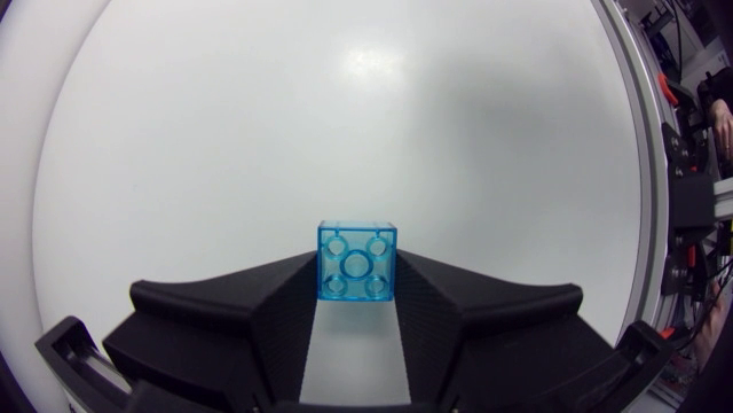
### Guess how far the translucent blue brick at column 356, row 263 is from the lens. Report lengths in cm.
About 10.2 centimetres.

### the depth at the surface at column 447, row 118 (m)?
About 0.152 metres.

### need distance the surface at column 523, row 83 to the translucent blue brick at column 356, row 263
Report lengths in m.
About 0.173 metres.

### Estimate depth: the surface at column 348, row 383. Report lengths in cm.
About 13.1 centimetres.

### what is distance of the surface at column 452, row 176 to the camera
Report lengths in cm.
About 14.6 centimetres.

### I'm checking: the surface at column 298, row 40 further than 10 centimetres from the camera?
Yes.

